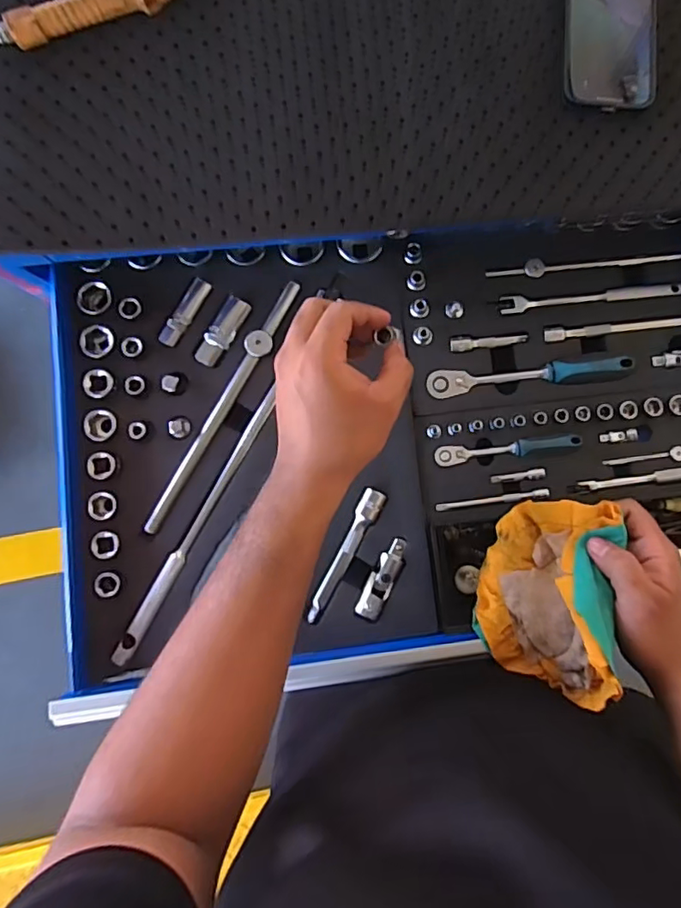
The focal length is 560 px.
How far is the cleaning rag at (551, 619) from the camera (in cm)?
43.3
